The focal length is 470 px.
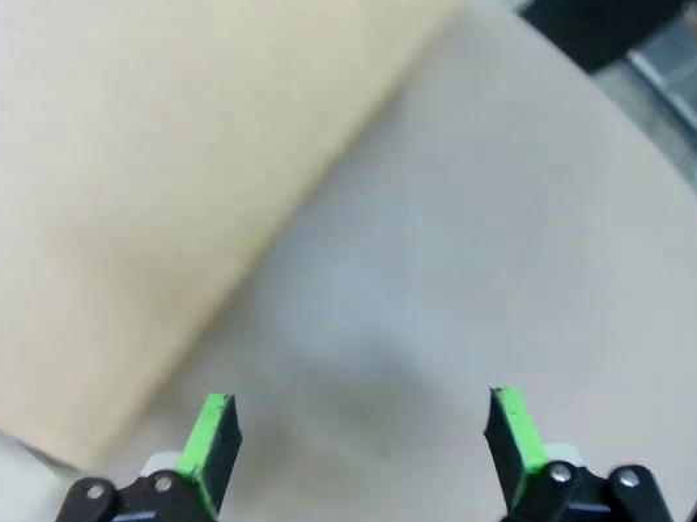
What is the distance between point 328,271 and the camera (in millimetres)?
253

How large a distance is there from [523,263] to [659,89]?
151.6cm

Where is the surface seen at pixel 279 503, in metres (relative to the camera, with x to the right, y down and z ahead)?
(-0.038, 0.133, 0.236)

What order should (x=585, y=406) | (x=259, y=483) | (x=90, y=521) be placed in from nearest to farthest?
(x=90, y=521)
(x=259, y=483)
(x=585, y=406)

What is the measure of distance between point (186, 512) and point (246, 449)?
0.161 metres

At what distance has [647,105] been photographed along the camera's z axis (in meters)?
1.280

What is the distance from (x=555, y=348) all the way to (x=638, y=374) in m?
0.080

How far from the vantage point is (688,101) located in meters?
1.323

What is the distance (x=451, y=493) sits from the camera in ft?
0.829

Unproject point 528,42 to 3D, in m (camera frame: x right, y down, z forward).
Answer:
(0.128, -0.154, 0.295)

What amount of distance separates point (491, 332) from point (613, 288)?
0.328 ft

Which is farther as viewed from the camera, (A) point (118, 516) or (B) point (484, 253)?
(B) point (484, 253)

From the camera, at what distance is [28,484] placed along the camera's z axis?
0.210 m

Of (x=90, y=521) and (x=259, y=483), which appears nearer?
(x=90, y=521)

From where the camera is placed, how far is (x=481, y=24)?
0.290 metres

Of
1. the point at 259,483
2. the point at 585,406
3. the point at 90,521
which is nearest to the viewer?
the point at 90,521

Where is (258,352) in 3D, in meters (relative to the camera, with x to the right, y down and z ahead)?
(-0.047, 0.048, 0.242)

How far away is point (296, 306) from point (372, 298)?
0.041 metres

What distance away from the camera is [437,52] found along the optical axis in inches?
11.05

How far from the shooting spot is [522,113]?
286 millimetres

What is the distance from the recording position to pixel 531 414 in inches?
10.46

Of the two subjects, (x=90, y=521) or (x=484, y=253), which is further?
(x=484, y=253)

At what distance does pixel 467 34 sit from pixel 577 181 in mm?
122
